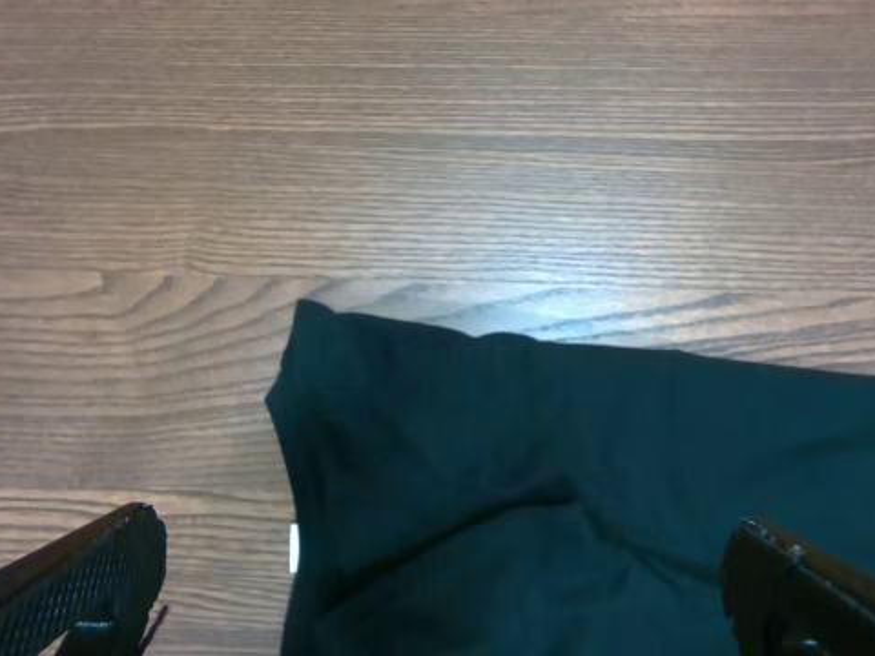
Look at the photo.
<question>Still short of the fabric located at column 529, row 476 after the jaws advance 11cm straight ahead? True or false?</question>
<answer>true</answer>
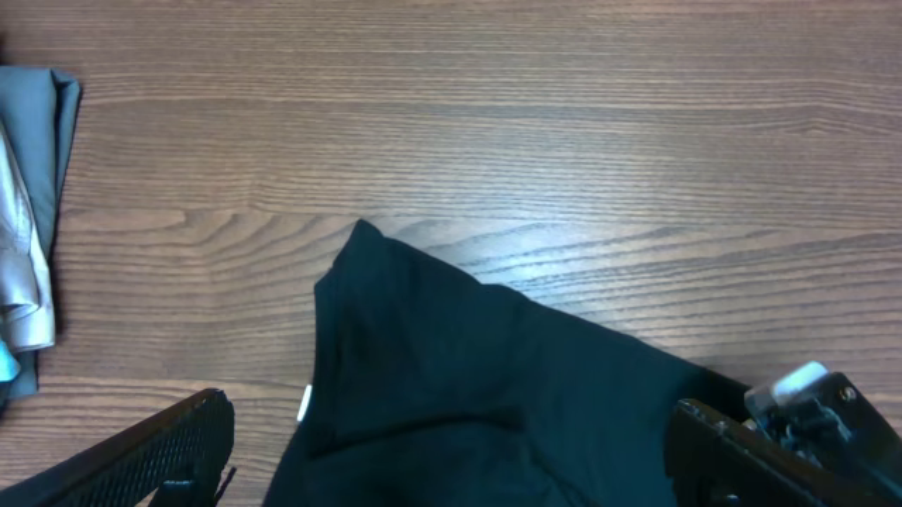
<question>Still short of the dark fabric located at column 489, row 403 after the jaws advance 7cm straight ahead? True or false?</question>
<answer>true</answer>
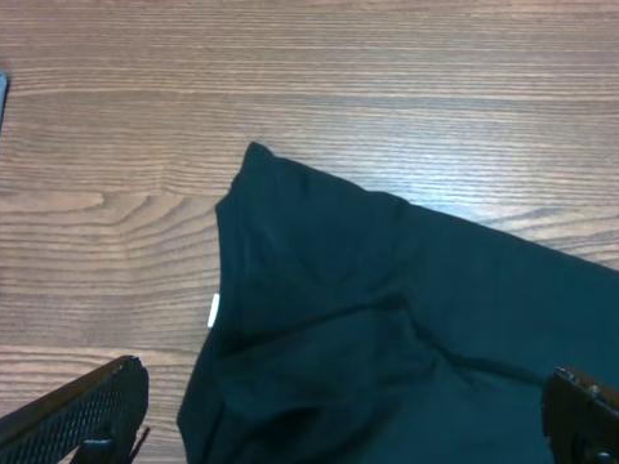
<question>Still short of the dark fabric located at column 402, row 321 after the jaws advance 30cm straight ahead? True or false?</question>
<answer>false</answer>
